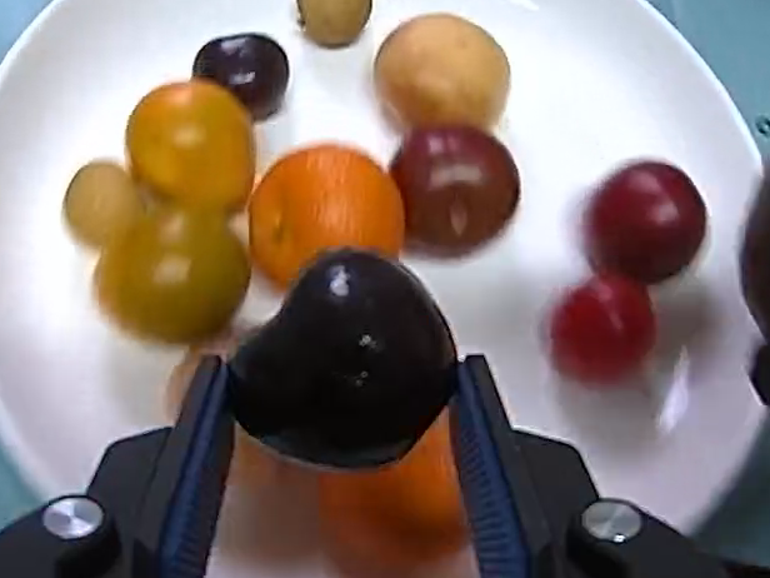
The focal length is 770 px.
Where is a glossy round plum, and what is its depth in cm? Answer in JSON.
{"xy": [346, 380], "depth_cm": 10.7}
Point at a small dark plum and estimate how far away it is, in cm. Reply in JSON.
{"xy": [243, 74], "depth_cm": 24.0}
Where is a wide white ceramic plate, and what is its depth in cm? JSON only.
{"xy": [40, 187], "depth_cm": 22.2}
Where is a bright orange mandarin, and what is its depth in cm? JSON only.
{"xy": [328, 218], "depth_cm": 19.6}
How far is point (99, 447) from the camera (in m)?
0.185
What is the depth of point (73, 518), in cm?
7.7
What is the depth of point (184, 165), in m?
0.212
